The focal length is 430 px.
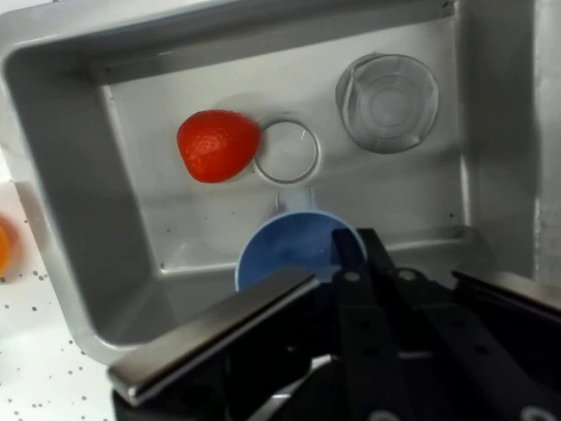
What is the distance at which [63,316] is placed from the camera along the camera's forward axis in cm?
23.6

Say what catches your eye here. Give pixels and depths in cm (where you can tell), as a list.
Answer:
- blue cup [287,241]
- drain ring [293,151]
- pale strip [296,199]
- translucent grey cup [390,105]: 18.2 cm
- grey sink [498,117]: 19.9 cm

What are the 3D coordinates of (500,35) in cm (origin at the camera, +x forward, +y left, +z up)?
(18.6, -9.6, 7.6)

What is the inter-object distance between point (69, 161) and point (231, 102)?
9.5cm

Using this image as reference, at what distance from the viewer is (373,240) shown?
0.518 feet

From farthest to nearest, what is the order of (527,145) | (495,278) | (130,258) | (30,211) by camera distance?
(130,258)
(30,211)
(527,145)
(495,278)

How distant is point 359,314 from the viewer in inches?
3.94

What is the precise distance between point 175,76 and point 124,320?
0.15m

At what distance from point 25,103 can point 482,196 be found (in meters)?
0.24

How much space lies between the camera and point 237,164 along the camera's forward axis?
236 mm

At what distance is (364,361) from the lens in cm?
8.2

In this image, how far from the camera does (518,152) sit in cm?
18.7

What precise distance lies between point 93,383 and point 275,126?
183 millimetres

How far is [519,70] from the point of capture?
0.17 meters

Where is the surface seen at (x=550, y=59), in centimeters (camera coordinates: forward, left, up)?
(16.1, -10.2, 5.7)

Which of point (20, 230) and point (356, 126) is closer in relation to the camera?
point (356, 126)

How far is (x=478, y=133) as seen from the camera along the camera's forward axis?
0.23 meters

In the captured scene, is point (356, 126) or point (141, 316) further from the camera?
point (141, 316)
